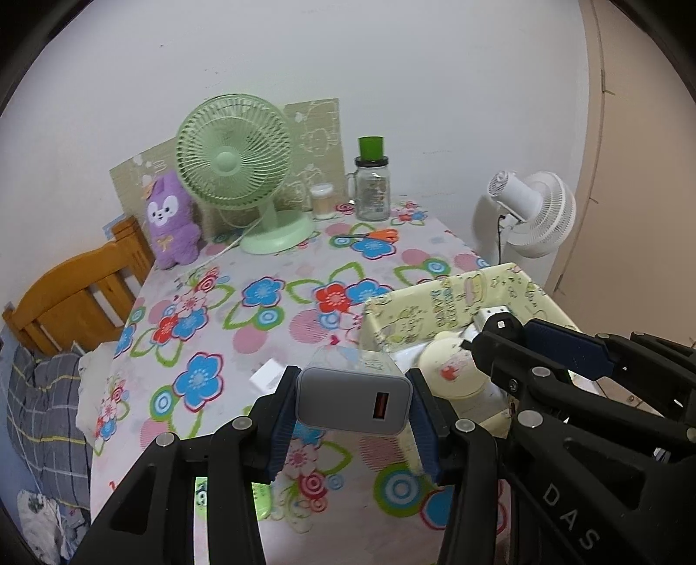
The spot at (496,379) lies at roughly 9.9cm from the camera.
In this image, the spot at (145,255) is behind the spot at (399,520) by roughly 36.0cm.
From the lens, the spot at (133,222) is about 48.9cm away.
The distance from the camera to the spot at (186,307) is 42.2cm.
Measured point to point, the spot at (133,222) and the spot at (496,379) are 76.6cm apart.
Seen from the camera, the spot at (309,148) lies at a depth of 56.0cm.
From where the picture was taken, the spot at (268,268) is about 48.3cm away.
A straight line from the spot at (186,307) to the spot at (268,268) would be 17.3cm long.
